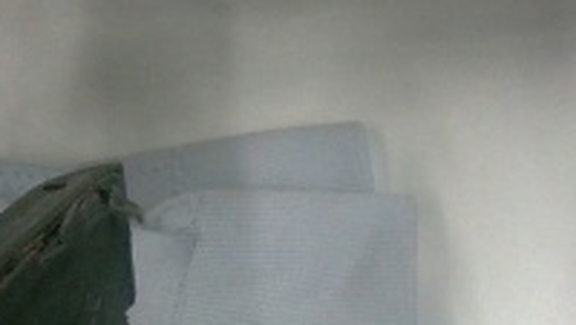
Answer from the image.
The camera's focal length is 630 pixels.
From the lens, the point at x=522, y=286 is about 0.17 m away.
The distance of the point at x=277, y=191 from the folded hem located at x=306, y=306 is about 0.03 m.
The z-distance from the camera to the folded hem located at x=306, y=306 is 0.17 m.
